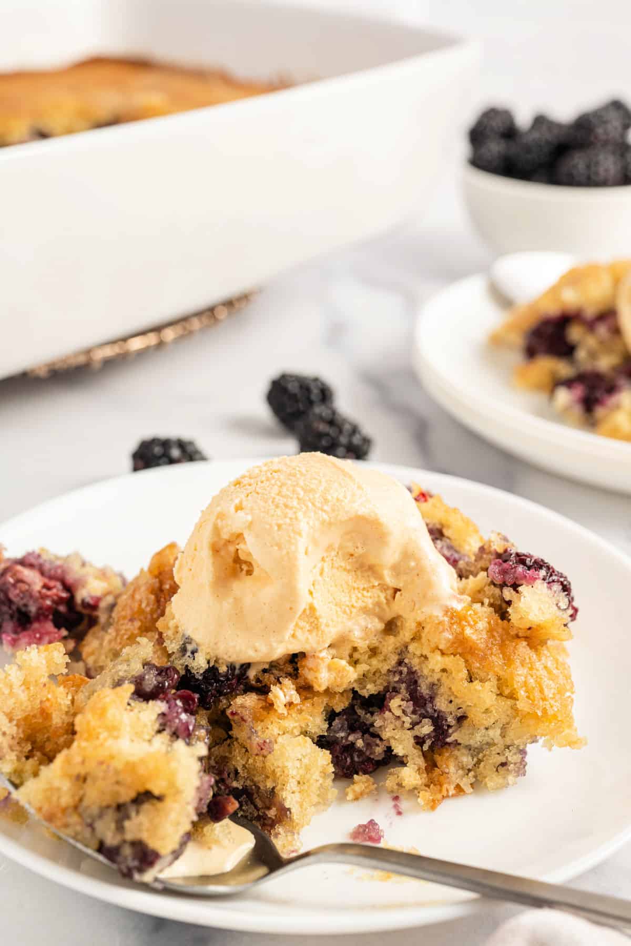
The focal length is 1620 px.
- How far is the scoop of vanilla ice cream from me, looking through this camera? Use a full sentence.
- The z-distance from the camera to the scoop of vanilla ice cream is 13.7 in.
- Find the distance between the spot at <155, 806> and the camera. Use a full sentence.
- The camera depth at the spot at <155, 806> is 12.0 in.
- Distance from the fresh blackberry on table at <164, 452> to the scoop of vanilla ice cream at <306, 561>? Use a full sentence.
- The distance from the scoop of vanilla ice cream at <306, 561> to the fresh blackberry on table at <164, 452> is 5.1 in.
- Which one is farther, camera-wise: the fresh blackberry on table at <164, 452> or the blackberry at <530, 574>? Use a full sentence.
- Between the fresh blackberry on table at <164, 452> and the blackberry at <530, 574>, the greater distance from the camera belongs to the fresh blackberry on table.
